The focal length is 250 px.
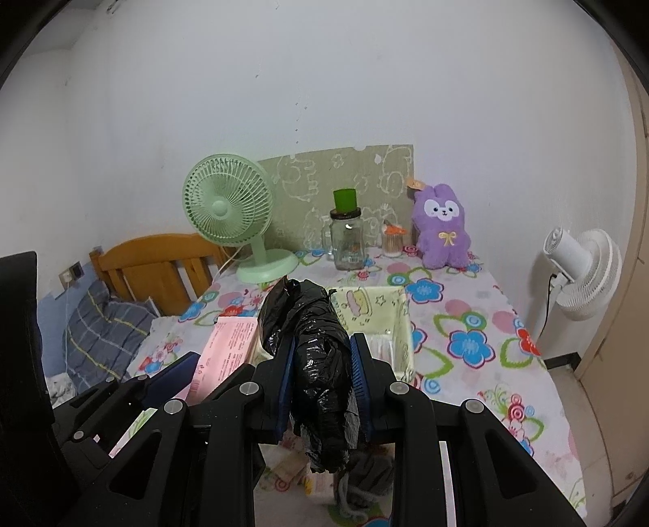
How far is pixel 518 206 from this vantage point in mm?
549

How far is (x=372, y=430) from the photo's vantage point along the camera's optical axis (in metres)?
0.063

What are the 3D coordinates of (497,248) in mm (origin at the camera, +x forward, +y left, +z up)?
(627, -536, 89)

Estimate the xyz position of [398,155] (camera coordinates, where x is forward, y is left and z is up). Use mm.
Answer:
(567, -196, 313)

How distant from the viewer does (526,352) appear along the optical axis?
0.916 feet

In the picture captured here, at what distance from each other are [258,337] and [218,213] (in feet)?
1.269

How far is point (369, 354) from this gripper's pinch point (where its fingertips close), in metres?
0.036

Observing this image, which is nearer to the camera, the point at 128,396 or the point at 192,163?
the point at 128,396

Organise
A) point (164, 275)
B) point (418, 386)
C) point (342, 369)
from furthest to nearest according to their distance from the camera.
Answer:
1. point (164, 275)
2. point (418, 386)
3. point (342, 369)

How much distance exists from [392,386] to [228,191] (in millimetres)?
477

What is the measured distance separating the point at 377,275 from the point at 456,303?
0.189 meters

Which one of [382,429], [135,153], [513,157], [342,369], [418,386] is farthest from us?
[135,153]

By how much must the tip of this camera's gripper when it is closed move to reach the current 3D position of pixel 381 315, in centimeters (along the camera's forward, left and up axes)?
(21.6, -8.2, -1.7)

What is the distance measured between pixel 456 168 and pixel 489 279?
0.305 meters

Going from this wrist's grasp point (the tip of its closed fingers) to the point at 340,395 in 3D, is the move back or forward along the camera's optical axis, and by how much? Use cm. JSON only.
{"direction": "back", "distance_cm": 3.9}

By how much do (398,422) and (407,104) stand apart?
0.670m

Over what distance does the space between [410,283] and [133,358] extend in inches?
36.72

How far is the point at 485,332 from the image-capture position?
1.123 feet

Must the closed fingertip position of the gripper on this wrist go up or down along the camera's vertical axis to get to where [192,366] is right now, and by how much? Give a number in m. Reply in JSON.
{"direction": "down", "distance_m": 0.024}

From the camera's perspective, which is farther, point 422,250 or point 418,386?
point 422,250

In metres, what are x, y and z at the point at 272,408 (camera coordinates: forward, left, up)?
(0.070, 0.016, -0.041)

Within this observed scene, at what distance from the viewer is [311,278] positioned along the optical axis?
0.587 meters

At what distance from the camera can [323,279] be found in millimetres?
575

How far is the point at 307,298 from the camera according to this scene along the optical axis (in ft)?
0.382

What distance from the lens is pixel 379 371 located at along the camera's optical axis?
0.289 ft

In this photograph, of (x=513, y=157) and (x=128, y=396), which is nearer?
(x=128, y=396)

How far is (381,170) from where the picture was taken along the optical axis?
1.956 ft
